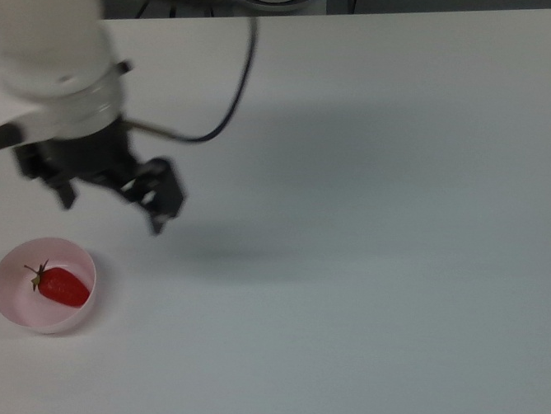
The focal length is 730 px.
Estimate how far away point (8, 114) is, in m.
0.531
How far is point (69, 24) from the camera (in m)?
0.478
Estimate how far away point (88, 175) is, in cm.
61.5
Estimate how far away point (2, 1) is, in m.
0.446
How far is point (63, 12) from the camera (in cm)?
46.9
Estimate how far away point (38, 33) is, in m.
0.471
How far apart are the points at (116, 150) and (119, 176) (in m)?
0.038
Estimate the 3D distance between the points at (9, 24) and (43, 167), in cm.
24.9
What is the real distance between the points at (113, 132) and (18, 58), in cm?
11.4
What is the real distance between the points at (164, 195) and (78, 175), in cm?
7.5
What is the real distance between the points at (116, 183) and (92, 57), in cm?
15.5
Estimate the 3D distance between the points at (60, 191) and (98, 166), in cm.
11.9
